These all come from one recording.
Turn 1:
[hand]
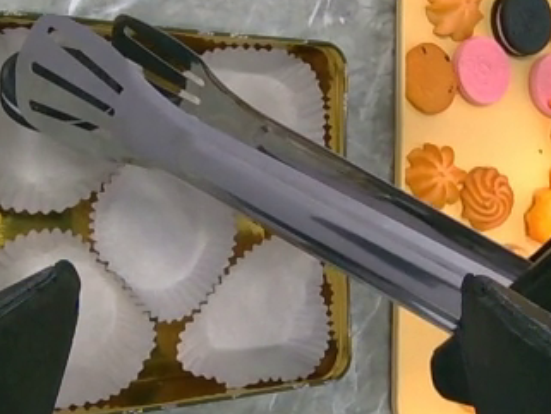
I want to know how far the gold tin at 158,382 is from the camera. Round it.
around 32 centimetres
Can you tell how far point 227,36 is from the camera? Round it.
around 32 centimetres
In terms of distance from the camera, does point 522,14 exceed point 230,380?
yes
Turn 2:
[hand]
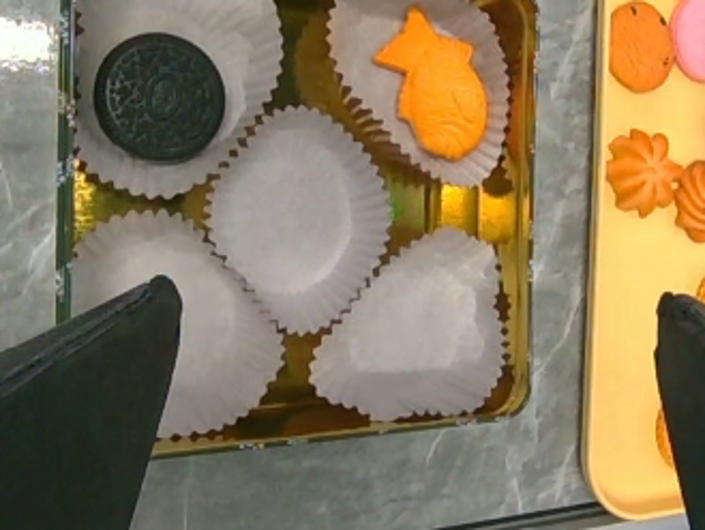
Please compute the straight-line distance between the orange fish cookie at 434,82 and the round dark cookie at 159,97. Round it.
around 11 centimetres
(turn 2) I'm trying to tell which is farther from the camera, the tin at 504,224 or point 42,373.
the tin at 504,224
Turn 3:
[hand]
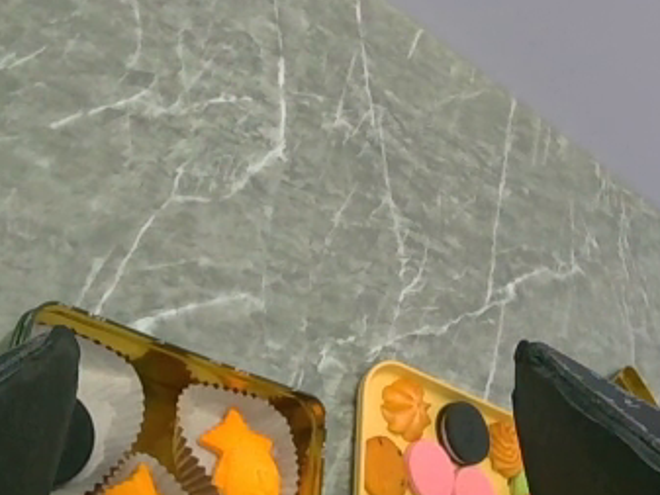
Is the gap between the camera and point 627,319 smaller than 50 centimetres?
no
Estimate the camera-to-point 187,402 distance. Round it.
around 41 centimetres
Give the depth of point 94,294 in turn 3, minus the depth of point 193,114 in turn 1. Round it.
20 centimetres
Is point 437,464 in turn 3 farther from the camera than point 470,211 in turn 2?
yes
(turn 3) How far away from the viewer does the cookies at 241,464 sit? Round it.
around 41 centimetres
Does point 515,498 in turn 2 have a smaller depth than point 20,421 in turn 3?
no
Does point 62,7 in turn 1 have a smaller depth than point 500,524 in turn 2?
yes
